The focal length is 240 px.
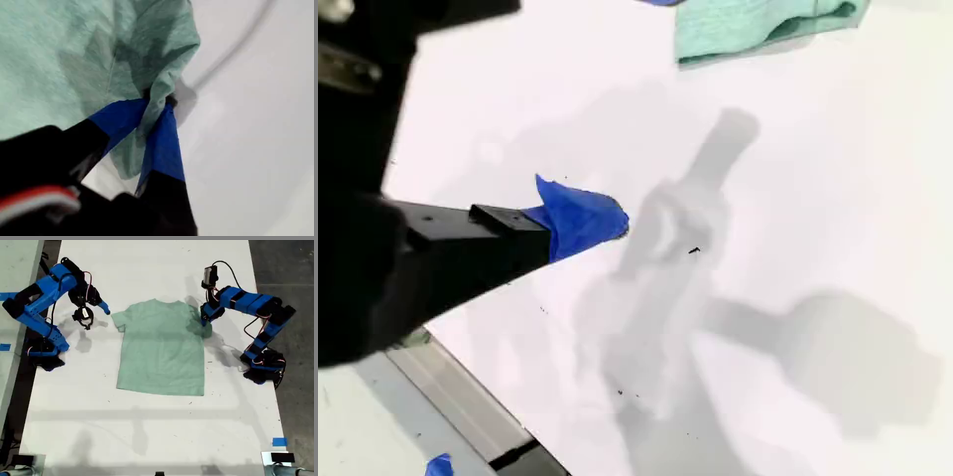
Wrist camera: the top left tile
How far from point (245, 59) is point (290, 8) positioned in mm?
38

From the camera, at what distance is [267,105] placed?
0.175 metres

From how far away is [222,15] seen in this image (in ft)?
0.499

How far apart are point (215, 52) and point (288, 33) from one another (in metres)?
0.045

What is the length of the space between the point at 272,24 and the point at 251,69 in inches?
1.19

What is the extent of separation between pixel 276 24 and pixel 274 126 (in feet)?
0.241

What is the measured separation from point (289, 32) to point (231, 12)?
0.125ft

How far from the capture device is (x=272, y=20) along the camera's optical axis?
14.8cm

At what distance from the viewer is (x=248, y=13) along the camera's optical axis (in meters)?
0.149

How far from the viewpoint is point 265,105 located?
0.577 ft

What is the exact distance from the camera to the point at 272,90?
0.556ft

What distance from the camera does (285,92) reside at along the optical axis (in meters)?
0.169

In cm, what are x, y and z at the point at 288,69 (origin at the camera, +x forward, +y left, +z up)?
(16.0, -8.8, 3.2)

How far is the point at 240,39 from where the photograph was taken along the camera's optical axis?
0.157 metres

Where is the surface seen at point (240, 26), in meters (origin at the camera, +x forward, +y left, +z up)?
(0.154, -0.054, 0.058)

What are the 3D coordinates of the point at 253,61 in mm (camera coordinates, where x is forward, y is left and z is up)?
(162, -66, 38)

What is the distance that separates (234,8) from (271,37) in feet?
0.097

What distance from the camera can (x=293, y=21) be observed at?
14.7 cm
